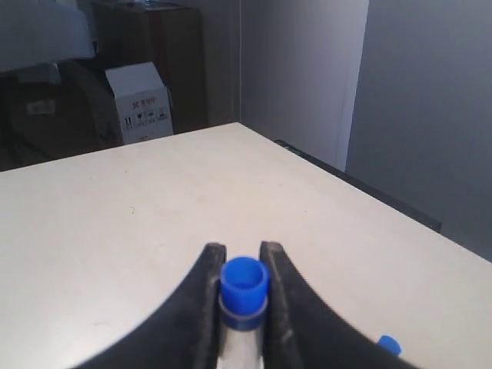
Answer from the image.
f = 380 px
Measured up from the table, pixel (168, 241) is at 0 millimeters.
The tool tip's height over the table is 214 millimeters.
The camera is 297 millimeters above the table.
